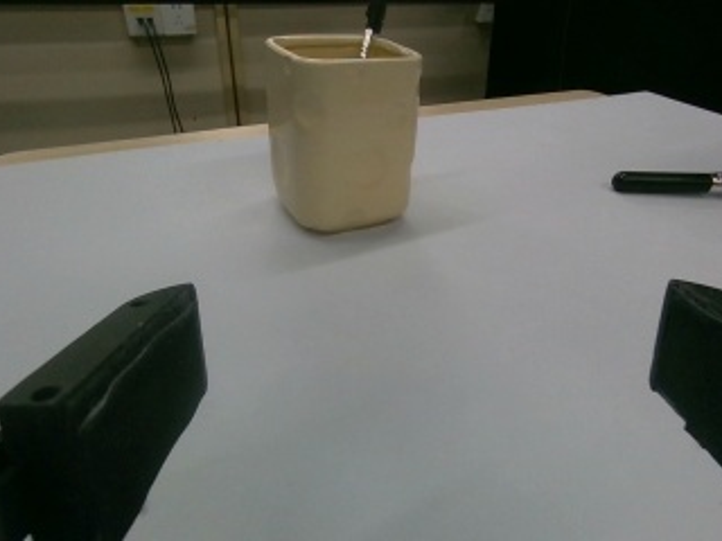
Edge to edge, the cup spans four inches.
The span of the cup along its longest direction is five inches.
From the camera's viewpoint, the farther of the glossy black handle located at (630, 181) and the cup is the glossy black handle.
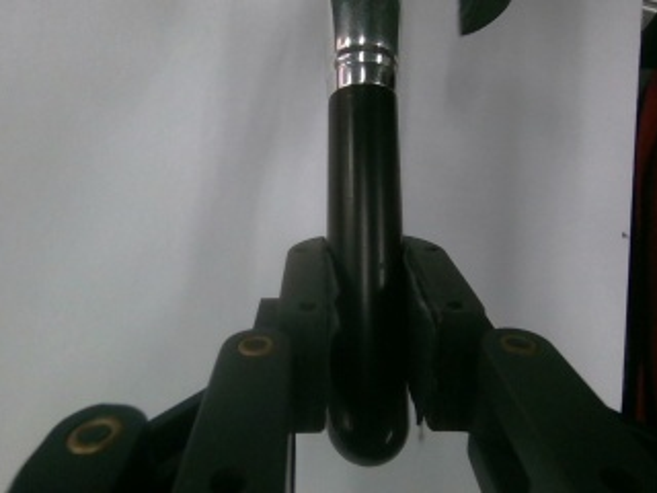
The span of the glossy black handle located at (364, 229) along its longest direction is three inches.
